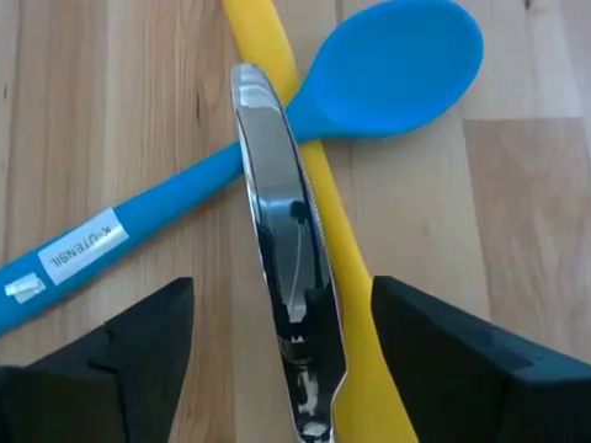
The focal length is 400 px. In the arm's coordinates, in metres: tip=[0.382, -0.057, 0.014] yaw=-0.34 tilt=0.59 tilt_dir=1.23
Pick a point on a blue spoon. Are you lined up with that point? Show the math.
Blue spoon: pixel (225, 174)
Where the gripper would land: (286, 296)
Gap right in the picture ≈ -0.017 m
Gap up in the picture ≈ 0.037 m
Picture right, in the arm's axes = (cos(yaw), sin(yaw)) = (cos(-0.34), sin(-0.34)) = (0.943, -0.333)
Picture up, in the arm's axes = (-sin(yaw), cos(yaw)) = (0.333, 0.943)
Move = gap right × picture right + gap up × picture up = -0.017 × (0.943, -0.333) + 0.037 × (0.333, 0.943) = (-0.004, 0.041) m
Target = tip + move = (0.382, -0.057) + (-0.004, 0.041) = (0.378, -0.016) m
Length of the move = √((-0.004)² + 0.041²) = 0.041 m
Lined up (within 0.02 m)? 0.041 ≥ 0.02, so no
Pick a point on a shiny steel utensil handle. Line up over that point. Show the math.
Shiny steel utensil handle: pixel (280, 247)
Where the gripper would land: (286, 296)
Gap right in the picture ≈ -0.002 m
Gap up in the picture ≈ 0.013 m
Picture right, in the arm's axes = (cos(yaw), sin(yaw)) = (cos(-0.34), sin(-0.34)) = (0.943, -0.333)
Picture up, in the arm's axes = (-sin(yaw), cos(yaw)) = (0.333, 0.943)
Move = gap right × picture right + gap up × picture up = -0.002 × (0.943, -0.333) + 0.013 × (0.333, 0.943) = (0.002, 0.013) m
Target = tip + move = (0.382, -0.057) + (0.002, 0.013) = (0.384, -0.044) m
Length of the move = √(0.002² + 0.013²) = 0.013 m
Already lined up (within 0.02 m)? 0.013 < 0.02, so yes
